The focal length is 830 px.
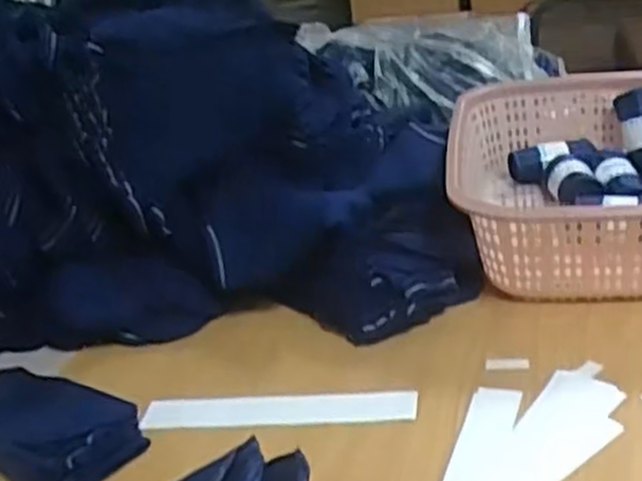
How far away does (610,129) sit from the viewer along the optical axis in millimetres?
977

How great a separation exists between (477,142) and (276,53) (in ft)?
0.93

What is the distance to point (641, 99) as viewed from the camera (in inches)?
35.71

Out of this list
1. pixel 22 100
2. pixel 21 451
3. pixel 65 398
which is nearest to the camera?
pixel 21 451

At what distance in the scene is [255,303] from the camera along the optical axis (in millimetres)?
829

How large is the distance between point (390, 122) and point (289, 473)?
471mm

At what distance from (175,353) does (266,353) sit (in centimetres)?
8.6

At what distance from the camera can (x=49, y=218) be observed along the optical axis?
826 millimetres

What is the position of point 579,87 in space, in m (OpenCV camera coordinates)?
(0.313, -0.187, 0.984)

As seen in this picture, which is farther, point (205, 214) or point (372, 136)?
point (372, 136)

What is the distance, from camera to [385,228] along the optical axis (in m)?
0.78

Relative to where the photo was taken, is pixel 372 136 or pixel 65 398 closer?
pixel 65 398

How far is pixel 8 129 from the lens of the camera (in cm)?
85.8

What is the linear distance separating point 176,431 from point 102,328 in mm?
183

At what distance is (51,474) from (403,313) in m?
0.29

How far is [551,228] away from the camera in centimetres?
67.9

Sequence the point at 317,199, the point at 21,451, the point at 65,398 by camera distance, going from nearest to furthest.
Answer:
the point at 21,451, the point at 65,398, the point at 317,199

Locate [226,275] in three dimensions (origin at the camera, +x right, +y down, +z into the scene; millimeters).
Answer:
(-87, 32, 777)

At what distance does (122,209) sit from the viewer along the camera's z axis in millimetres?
761

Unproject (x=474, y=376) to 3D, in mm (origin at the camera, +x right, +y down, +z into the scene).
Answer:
(122, 109, 653)

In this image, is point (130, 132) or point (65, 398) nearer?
point (65, 398)

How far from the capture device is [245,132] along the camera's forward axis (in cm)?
77.4

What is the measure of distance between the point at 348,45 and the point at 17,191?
0.68 m
